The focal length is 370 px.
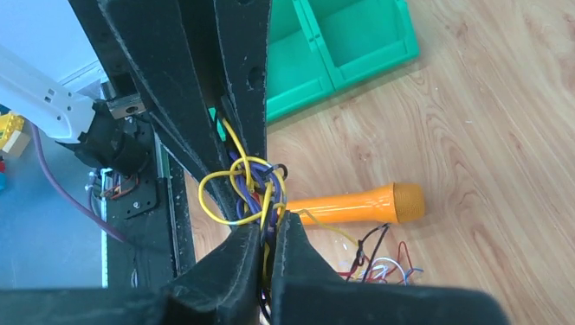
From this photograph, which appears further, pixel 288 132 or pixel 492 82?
pixel 288 132

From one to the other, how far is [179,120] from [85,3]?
0.05 meters

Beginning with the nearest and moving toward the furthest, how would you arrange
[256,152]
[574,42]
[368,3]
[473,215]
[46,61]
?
[256,152] < [473,215] < [574,42] < [368,3] < [46,61]

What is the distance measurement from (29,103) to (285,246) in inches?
18.55

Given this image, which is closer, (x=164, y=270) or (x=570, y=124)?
(x=570, y=124)

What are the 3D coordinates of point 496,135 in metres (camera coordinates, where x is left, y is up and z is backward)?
(-0.251, 0.032, -0.449)

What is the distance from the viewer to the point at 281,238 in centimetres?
10.9

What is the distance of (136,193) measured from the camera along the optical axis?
610 millimetres

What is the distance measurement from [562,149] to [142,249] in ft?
1.87

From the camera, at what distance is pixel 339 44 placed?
1.937 feet

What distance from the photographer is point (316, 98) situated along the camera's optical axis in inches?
21.03

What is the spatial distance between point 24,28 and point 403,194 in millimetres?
756

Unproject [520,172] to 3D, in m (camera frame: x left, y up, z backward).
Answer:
(-0.264, -0.012, -0.422)

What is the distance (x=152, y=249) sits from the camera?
0.56 metres

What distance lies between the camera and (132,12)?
10.7 centimetres

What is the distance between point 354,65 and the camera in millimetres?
512

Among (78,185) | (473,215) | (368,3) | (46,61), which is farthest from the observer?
(46,61)

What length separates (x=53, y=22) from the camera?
2.339 ft

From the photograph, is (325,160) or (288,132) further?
(288,132)

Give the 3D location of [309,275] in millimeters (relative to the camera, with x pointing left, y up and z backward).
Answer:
(-5, -25, -82)

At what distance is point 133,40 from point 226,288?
8.1cm

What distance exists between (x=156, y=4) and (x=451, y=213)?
1.341 ft

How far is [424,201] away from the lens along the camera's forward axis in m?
0.45
